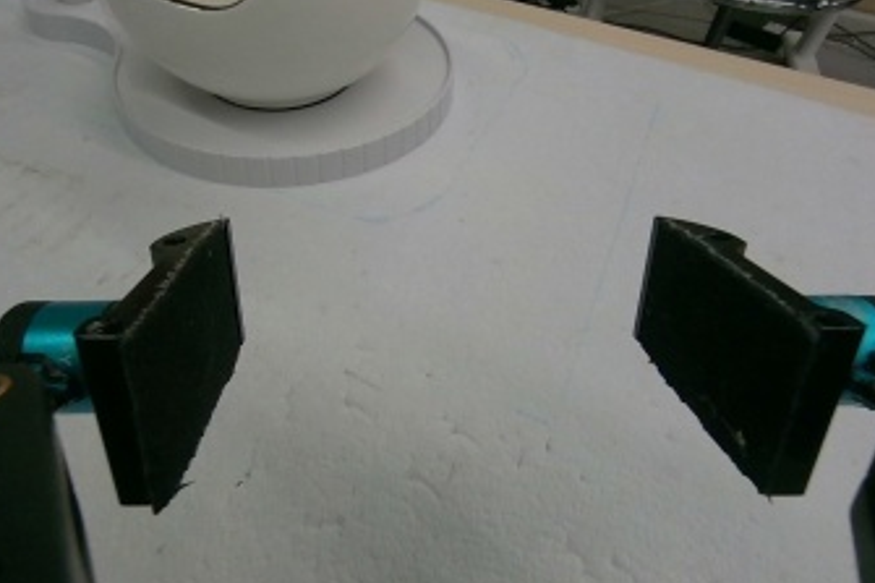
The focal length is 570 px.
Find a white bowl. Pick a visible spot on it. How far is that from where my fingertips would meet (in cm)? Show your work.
Where the fingertips would meet: at (438, 317), depth ≈ 11.2 cm
White bowl: at (270, 37), depth ≈ 20.2 cm
Ahead = object depth - fingertip depth = 20.2 - 11.2 = 9.0 cm
Right of the fingertips ≈ -5.3 cm
Down from the fingertips ≈ -9.5 cm
Straight-line distance = sqrt(ahead^2 + right^2 + down^2) = sqrt(9.0^2 + (-5.3)^2 + (-9.5)^2) = 14.1 cm
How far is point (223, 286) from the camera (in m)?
0.105
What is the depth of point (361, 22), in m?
0.212
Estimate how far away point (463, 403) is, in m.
0.175
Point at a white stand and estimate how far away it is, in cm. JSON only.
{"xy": [231, 145], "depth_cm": 23.7}
